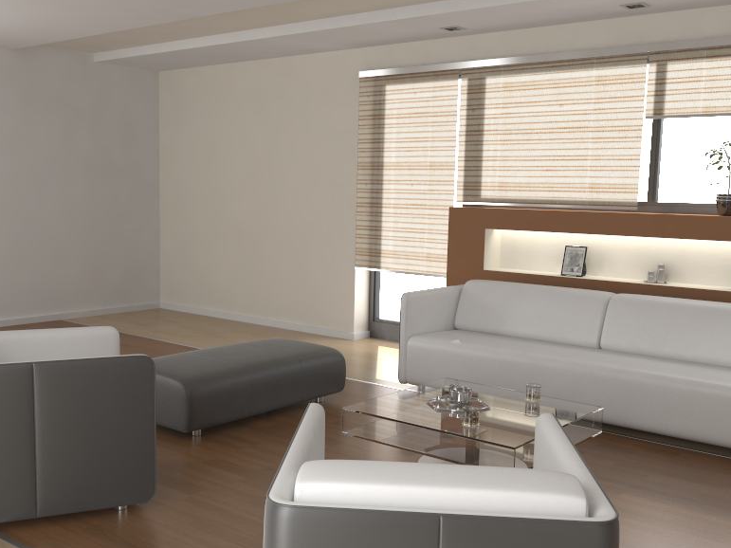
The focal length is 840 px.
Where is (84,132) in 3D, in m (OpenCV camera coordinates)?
(-2.75, -1.39, 8.18)

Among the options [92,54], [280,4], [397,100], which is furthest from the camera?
[92,54]

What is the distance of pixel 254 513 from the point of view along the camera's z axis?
3396 mm

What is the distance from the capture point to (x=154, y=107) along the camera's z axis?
8.81 metres

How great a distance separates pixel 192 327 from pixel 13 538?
190 inches

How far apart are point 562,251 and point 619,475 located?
2589mm

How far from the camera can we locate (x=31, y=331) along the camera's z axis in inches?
148

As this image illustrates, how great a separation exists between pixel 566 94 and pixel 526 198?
788mm

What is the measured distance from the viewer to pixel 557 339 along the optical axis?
545 centimetres

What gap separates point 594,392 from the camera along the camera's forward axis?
4.72 meters

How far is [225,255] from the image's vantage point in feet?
27.5

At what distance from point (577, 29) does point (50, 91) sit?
190 inches

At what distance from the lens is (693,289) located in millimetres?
5541

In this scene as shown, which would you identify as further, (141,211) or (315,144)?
(141,211)

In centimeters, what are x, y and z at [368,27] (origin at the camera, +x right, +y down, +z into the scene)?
(2, -182, 626)

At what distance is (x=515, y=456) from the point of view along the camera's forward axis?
145 inches

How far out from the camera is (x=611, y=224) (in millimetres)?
5849

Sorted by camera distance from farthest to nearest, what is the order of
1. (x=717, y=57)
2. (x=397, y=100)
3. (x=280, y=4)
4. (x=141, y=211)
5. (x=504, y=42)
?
(x=141, y=211) → (x=397, y=100) → (x=504, y=42) → (x=280, y=4) → (x=717, y=57)

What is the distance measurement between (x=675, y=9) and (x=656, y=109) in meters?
0.63

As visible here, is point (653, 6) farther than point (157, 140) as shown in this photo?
No

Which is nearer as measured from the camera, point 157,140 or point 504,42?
point 504,42

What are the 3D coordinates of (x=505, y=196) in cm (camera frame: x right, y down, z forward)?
(105, -58, 641)

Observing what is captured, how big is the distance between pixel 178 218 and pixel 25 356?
5.17 metres
